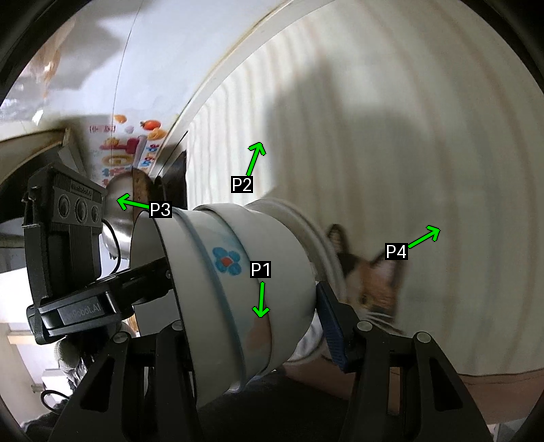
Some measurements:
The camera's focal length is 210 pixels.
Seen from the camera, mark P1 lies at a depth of 9 centimeters.
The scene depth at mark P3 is 51 centimeters.
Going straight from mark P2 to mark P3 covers 48 centimeters.
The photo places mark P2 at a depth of 30 centimeters.
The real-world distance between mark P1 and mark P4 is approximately 15 centimeters.
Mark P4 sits 14 centimeters from the camera.
